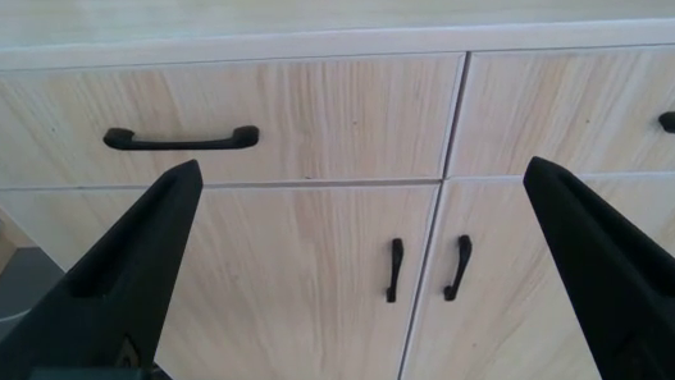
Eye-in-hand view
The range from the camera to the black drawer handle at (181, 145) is 0.34m.
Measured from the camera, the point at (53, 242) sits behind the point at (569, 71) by 0.16m.
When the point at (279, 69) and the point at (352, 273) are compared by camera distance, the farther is the point at (352, 273).
